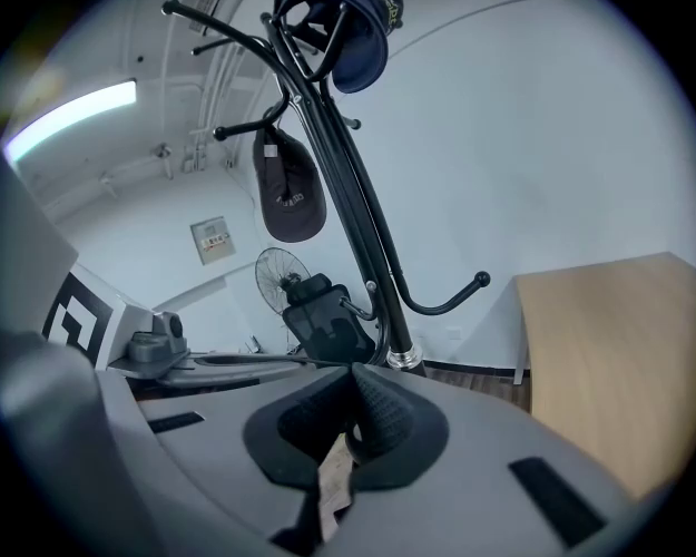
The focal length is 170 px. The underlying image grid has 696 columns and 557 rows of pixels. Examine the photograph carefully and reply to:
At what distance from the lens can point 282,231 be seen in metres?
0.333

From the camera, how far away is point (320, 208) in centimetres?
35.1

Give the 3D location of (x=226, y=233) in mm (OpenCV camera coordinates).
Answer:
(-1647, -617, 1975)

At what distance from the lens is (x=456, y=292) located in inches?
37.32

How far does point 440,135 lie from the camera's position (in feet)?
2.171

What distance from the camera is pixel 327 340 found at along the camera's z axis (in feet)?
4.025

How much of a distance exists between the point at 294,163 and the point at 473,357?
1.515m

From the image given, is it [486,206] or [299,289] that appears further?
[299,289]

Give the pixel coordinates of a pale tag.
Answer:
(334, 486)

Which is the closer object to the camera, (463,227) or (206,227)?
(463,227)

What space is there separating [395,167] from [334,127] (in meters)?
0.928

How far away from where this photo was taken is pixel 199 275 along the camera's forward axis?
5.662ft

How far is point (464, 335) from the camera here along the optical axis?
1.007 m

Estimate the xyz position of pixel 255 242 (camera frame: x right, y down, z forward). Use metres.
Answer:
(-1.319, -0.520, 2.217)

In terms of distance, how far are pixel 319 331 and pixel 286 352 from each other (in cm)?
143.8

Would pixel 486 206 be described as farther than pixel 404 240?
No

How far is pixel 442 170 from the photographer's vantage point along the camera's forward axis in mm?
739

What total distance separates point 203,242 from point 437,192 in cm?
254.3
